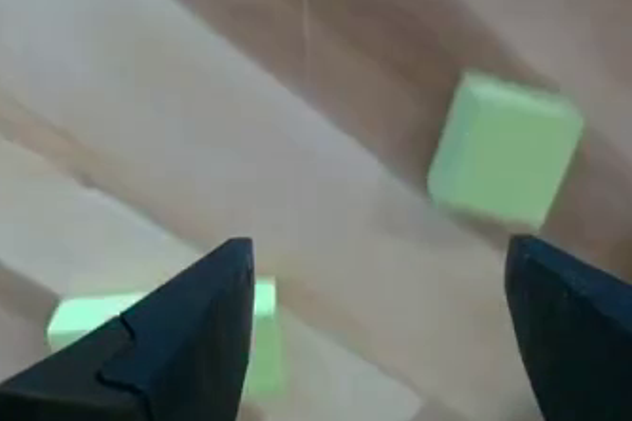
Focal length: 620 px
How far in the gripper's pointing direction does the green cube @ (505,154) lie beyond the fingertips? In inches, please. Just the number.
2.4
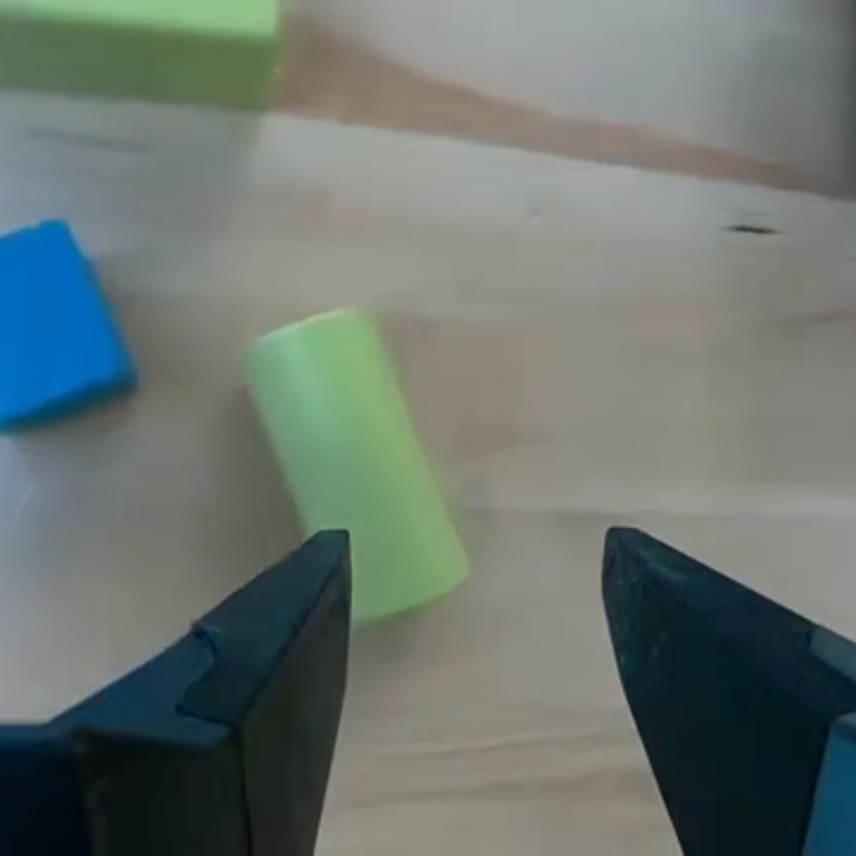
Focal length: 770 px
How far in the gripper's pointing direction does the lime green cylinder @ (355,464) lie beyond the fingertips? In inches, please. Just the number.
1.7
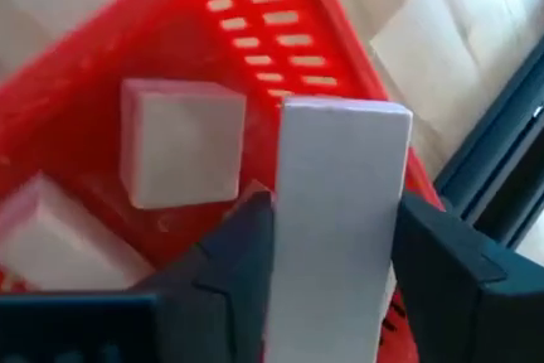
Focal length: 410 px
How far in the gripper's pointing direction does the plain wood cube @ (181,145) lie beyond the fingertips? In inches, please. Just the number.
0.5
